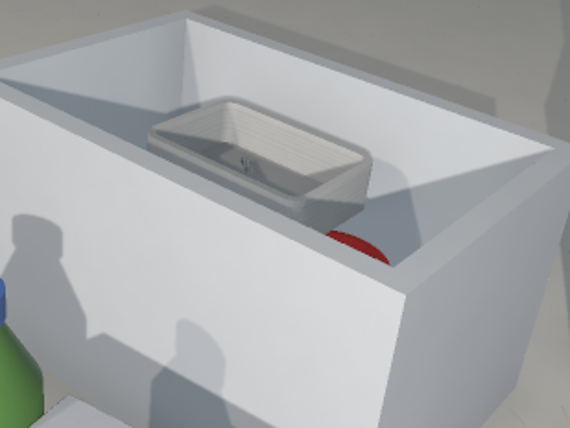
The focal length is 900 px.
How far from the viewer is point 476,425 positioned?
0.542m

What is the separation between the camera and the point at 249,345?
1.397 ft

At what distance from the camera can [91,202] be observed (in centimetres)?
46.2

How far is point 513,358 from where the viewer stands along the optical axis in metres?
0.554

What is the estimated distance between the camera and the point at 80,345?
1.689 feet

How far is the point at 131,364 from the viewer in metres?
0.490

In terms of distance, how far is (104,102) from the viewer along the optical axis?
0.595 m
